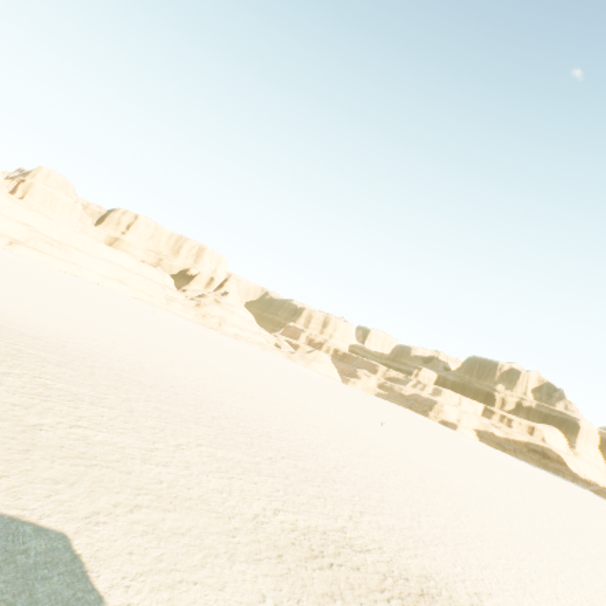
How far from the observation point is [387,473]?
20780mm

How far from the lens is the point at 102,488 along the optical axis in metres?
8.44

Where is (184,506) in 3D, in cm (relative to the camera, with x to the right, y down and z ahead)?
(-235, 408, 905)

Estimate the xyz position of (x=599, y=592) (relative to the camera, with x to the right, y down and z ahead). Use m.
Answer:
(10.43, 10.16, 15.26)

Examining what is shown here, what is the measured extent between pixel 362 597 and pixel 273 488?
4.39 meters

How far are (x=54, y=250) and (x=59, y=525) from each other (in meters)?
83.1

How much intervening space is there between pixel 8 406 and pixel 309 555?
7.55m

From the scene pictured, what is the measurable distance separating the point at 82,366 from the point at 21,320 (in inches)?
259

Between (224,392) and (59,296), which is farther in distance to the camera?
(59,296)

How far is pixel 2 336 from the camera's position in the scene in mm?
16719

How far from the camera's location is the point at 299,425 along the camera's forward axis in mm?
23959

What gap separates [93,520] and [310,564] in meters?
4.13

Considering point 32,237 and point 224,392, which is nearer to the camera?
point 224,392

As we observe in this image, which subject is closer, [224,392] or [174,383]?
[174,383]

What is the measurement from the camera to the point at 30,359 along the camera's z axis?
1517cm

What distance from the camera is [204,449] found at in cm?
1328

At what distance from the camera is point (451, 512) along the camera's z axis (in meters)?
18.3

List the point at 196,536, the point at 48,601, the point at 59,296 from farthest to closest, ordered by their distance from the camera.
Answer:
the point at 59,296 > the point at 196,536 > the point at 48,601

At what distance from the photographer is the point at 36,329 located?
20553 mm

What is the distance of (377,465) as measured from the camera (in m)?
21.8

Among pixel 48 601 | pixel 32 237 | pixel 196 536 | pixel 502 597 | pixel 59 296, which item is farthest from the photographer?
pixel 32 237

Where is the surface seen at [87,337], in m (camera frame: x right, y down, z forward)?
(-11.38, 1.85, 23.89)

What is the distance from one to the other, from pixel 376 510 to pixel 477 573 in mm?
3287
